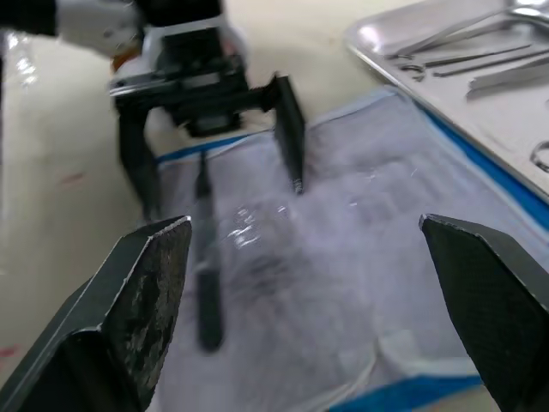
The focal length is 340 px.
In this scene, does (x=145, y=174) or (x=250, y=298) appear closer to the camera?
(x=250, y=298)

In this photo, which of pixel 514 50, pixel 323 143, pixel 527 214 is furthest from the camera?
pixel 514 50

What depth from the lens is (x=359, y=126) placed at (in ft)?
0.764

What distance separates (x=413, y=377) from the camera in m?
0.127

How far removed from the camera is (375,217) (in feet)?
0.585

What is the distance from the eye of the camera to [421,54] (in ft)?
0.973

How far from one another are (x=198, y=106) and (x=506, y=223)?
0.592ft

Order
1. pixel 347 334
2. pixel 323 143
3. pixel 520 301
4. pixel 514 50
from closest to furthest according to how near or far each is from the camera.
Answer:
pixel 520 301, pixel 347 334, pixel 323 143, pixel 514 50

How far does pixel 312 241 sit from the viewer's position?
17.2 centimetres

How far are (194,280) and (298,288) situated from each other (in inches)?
2.00

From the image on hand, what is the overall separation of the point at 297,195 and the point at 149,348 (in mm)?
136

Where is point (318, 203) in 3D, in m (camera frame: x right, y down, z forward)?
(0.024, 0.000, 0.188)

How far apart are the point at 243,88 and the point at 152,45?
60mm

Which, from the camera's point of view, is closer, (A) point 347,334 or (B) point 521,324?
(B) point 521,324

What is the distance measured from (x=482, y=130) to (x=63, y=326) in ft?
0.854

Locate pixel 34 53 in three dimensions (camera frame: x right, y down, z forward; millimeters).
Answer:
(-285, -179, 395)

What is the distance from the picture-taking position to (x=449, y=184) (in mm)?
191

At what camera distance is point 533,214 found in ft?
0.552

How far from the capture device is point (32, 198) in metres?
0.229

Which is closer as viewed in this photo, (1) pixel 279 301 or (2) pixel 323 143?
(1) pixel 279 301

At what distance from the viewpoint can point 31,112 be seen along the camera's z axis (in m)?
0.307

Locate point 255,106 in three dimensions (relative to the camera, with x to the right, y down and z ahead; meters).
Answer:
(-0.013, -0.063, 0.217)

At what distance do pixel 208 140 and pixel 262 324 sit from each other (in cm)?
13.5
